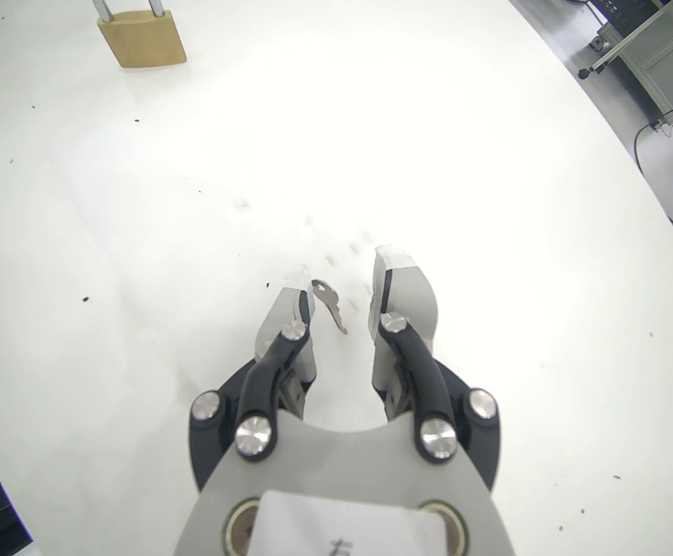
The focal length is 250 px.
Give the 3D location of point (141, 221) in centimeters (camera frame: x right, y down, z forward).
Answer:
(-10.9, -2.7, 13.9)

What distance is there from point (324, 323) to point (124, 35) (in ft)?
0.726

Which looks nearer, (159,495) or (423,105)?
(159,495)

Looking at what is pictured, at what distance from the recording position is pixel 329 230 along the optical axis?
156 millimetres

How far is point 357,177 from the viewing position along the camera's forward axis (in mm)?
169

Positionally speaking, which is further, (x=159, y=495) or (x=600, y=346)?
(x=600, y=346)

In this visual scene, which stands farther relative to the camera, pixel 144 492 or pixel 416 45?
pixel 416 45

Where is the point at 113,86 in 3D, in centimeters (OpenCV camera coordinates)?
(-14.9, -12.4, 15.6)

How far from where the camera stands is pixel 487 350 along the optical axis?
0.517 feet

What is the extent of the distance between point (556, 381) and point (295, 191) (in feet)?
0.713

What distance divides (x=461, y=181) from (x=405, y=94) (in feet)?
0.286

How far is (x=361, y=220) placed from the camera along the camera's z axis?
0.162 metres

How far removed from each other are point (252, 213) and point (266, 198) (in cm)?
1.3

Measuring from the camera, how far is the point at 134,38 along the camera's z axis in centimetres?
14.6

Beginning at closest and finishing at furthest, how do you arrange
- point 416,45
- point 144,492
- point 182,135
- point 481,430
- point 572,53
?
point 481,430 → point 144,492 → point 182,135 → point 416,45 → point 572,53

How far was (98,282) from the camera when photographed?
5.06 inches

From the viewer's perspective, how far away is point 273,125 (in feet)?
0.552

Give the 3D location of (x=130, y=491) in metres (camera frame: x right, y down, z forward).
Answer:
(-0.099, 0.108, 0.111)

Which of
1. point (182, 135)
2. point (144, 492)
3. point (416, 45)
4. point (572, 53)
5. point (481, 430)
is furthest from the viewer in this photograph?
point (572, 53)

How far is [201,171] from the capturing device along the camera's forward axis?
0.495 ft

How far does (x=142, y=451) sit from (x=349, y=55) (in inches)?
11.75

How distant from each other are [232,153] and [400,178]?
11.3 centimetres

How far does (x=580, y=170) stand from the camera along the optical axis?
222mm
